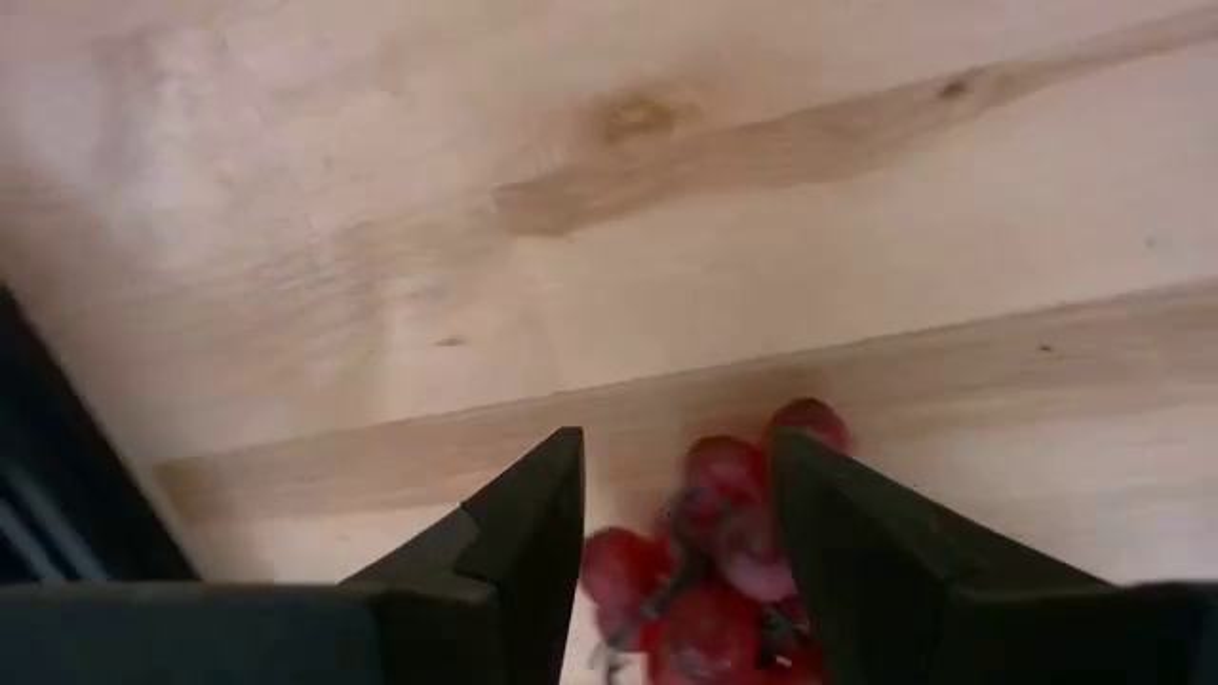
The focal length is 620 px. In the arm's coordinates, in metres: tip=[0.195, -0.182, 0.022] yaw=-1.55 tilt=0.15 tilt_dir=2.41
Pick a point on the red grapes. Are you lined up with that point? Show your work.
Red grapes: pixel (720, 569)
Going straight down, the gripper lands at: (674, 376)
Gap right in the picture ≈ 0.010 m
Gap up in the picture ≈ -0.027 m
Picture right, in the arm's axes = (cos(yaw), sin(yaw)) = (cos(-1.55), sin(-1.55)) = (0.021, -1.000)
Picture up, in the arm's axes = (-sin(yaw), cos(yaw)) = (1.000, 0.021)
Move = gap right · picture right + gap up · picture up = 0.010 · (0.021, -1.000) + (-0.027) · (1.000, 0.021) = (-0.027, -0.011) m
Target = tip + move = (0.195, -0.182) + (-0.027, -0.011) = (0.168, -0.193) m
Distance to move = √((-0.027)² + (-0.011)²) = 0.029 m
Lined up (within 0.02 m)? 0.029 ≥ 0.02, so no
